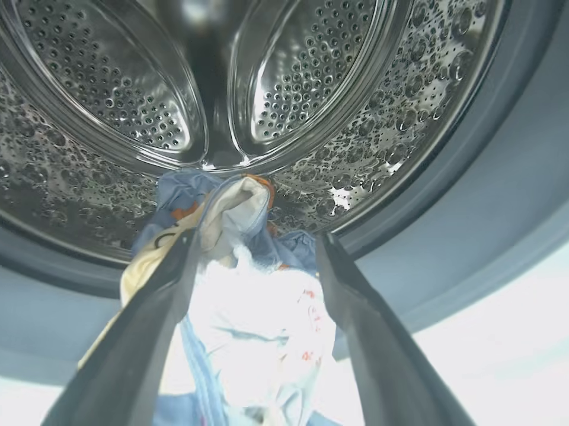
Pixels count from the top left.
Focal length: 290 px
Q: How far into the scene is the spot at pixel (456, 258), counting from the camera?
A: Depth: 138 mm.
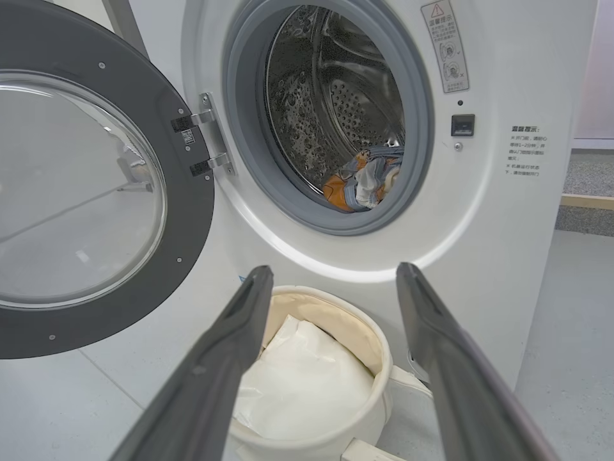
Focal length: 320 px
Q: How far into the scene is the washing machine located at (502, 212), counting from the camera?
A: Depth: 322 mm.
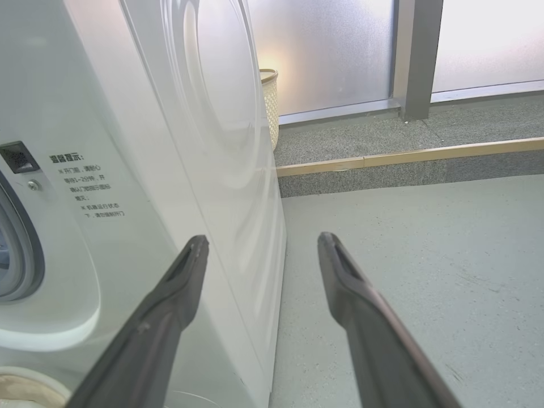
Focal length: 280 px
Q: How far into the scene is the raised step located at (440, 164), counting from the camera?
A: Depth: 880 mm.
